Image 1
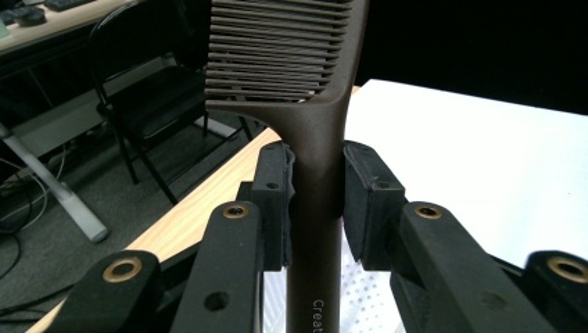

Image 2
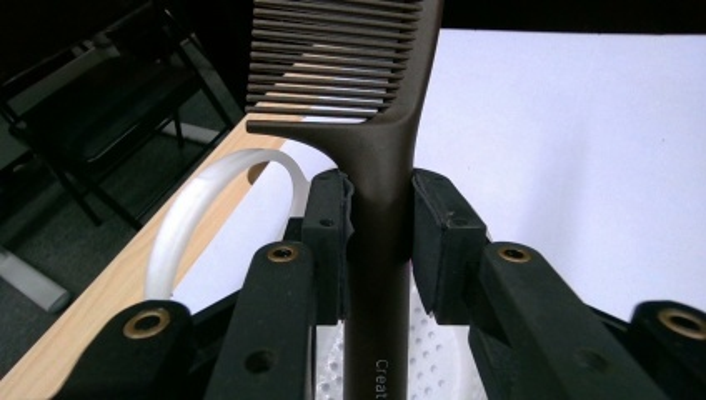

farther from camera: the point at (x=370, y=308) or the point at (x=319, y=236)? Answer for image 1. The point at (x=370, y=308)
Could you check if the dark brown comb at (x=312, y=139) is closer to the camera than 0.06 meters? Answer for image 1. No
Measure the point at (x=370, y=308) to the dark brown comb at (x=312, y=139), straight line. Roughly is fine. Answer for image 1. Approx. 0.21 meters
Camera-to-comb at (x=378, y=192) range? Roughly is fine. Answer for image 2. Approx. 0.10 meters
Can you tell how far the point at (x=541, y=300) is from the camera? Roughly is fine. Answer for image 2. Approx. 0.06 meters
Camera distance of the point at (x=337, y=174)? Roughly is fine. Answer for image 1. Approx. 0.10 meters
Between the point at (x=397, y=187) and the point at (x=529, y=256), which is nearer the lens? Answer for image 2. The point at (x=529, y=256)
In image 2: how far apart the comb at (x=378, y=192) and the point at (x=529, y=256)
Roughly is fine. Approx. 0.04 meters
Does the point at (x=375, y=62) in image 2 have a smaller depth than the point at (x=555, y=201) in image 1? Yes
